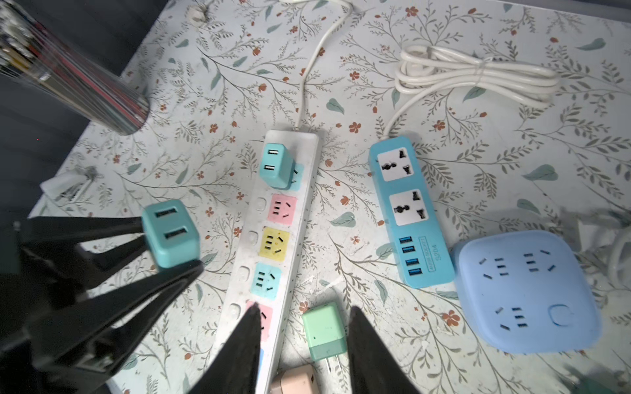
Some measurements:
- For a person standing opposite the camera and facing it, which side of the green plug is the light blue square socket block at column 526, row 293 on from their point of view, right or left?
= left
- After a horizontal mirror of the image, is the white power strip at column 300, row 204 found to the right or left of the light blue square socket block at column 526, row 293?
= right
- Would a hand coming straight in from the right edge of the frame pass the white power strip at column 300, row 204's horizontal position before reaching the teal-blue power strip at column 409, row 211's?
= no
